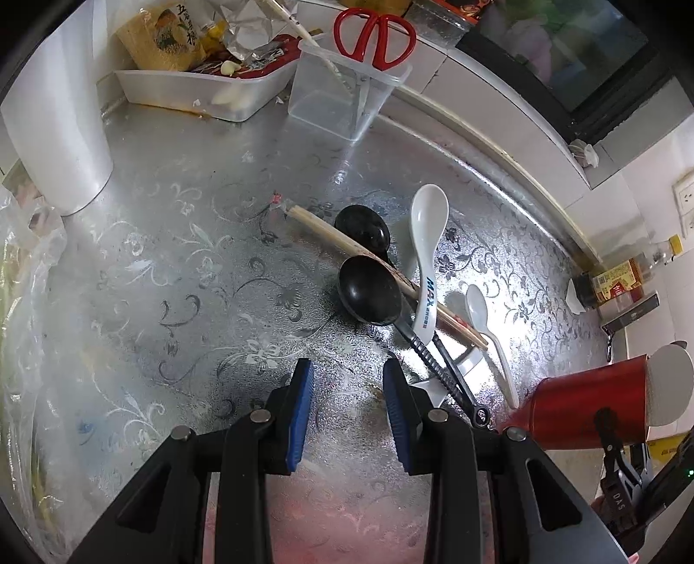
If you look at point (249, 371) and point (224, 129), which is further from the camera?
point (224, 129)

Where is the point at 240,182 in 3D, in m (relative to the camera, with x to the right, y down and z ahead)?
(-0.084, -0.091, 0.185)

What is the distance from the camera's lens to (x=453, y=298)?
0.220 metres

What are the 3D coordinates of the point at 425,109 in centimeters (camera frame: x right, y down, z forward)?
(9.8, -23.2, 25.8)

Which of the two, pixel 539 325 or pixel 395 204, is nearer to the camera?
pixel 395 204

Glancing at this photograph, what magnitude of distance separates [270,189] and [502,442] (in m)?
0.214

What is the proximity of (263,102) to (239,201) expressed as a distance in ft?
0.439

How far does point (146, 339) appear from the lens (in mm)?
129

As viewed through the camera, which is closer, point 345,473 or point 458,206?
point 345,473

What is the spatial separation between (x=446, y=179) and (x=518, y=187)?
0.142 metres

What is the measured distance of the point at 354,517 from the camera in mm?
135

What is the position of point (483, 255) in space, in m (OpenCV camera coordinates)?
(0.150, -0.045, 0.258)

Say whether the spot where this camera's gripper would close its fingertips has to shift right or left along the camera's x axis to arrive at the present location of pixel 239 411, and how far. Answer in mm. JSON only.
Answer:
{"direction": "left", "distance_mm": 62}

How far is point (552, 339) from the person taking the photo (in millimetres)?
269

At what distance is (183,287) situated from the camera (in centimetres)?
14.8

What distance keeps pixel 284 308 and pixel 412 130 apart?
282 millimetres

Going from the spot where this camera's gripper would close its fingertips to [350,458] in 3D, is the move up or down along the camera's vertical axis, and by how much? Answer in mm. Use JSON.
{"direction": "down", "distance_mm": 69}

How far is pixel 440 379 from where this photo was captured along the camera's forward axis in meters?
0.176

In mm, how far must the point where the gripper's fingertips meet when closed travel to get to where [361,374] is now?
45

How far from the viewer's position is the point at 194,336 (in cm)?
14.2

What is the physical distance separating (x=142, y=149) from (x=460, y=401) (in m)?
0.348

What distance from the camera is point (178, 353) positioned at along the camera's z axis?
0.135 m

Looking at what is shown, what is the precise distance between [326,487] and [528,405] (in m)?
0.223

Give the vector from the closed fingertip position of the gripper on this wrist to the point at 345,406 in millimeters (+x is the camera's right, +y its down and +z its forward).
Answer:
(0, 35, 30)

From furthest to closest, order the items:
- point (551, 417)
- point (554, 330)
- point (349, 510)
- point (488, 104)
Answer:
point (554, 330) > point (488, 104) > point (551, 417) > point (349, 510)

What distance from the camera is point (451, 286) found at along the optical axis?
0.224 meters

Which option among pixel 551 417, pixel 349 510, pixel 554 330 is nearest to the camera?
pixel 349 510
